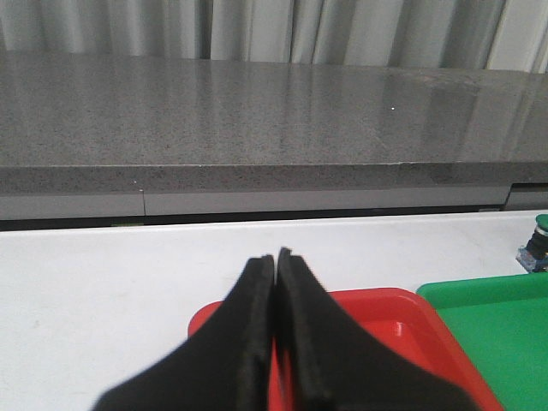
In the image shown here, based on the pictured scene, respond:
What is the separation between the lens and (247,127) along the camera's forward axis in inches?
28.28

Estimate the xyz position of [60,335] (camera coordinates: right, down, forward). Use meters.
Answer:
(-0.217, 0.149, 0.432)

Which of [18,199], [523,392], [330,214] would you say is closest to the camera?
[523,392]

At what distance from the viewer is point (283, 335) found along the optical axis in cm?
9.9

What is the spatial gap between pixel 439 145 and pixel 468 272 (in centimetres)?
22.9

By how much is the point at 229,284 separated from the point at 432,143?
1.437ft

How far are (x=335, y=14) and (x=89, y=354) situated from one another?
99.9cm

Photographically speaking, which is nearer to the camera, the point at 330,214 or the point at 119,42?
the point at 330,214

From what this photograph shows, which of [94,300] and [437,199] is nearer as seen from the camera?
[94,300]

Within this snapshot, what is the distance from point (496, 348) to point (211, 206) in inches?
15.82

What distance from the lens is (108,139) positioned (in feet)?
2.034

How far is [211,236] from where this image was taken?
0.601 metres

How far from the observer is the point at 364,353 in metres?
0.066

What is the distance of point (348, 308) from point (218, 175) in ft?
0.813

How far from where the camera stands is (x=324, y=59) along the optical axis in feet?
3.815

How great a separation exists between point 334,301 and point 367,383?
31 millimetres

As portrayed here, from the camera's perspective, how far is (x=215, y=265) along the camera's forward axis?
55.0 centimetres

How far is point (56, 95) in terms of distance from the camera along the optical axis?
0.760m

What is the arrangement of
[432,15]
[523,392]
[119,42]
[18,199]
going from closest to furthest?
[523,392]
[18,199]
[119,42]
[432,15]

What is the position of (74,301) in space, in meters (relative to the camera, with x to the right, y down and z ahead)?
(-0.222, 0.126, 0.473)

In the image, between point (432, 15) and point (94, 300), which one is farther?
point (432, 15)

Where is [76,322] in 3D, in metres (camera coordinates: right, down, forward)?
(-0.208, 0.141, 0.448)

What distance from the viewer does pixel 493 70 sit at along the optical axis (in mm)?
1304
